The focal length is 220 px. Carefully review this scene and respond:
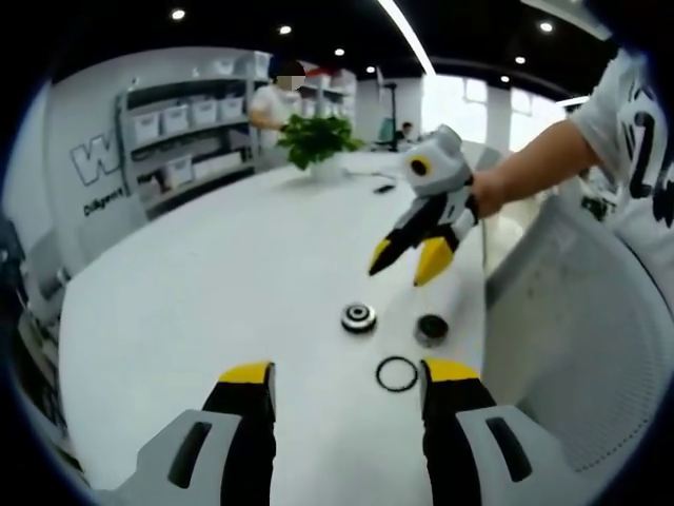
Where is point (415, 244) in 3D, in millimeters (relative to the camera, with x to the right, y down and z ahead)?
(90, -19, 272)

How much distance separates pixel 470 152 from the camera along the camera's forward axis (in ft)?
13.214

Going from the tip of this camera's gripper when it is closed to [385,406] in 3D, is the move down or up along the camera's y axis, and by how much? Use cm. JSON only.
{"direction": "down", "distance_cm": 8.6}

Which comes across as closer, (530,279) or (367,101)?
(530,279)

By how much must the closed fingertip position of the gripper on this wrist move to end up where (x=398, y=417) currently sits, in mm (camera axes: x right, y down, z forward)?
(49, 93, 54)

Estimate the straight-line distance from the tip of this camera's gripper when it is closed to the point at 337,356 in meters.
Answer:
0.132

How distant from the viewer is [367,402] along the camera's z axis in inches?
7.39

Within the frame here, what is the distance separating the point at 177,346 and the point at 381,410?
27.9cm

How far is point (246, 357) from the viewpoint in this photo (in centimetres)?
23.2

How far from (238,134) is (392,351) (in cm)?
315.1

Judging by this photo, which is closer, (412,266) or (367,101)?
(412,266)

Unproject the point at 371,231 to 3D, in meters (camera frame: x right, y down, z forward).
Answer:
(0.061, -0.061, 0.496)

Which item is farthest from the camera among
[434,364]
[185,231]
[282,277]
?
[185,231]

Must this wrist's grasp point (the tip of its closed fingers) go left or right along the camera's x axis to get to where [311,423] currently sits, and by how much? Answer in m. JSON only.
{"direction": "left", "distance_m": 0.035}

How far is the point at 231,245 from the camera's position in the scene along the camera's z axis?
18.66 inches

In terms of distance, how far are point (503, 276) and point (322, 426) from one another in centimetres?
35.2

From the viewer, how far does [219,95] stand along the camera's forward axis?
6.121ft

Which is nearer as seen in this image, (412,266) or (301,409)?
(301,409)

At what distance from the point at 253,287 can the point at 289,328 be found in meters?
0.115

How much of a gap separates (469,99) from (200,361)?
5.713 metres

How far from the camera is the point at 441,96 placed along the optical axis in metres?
3.704

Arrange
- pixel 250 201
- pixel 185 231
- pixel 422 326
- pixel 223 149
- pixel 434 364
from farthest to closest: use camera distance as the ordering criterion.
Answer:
pixel 223 149
pixel 250 201
pixel 185 231
pixel 422 326
pixel 434 364

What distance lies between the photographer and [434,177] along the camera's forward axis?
0.775 feet

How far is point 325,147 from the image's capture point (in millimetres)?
790

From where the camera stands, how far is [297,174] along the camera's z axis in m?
1.118

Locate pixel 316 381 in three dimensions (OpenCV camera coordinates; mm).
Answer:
(-29, 129, 210)

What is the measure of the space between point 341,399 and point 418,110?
18.206ft
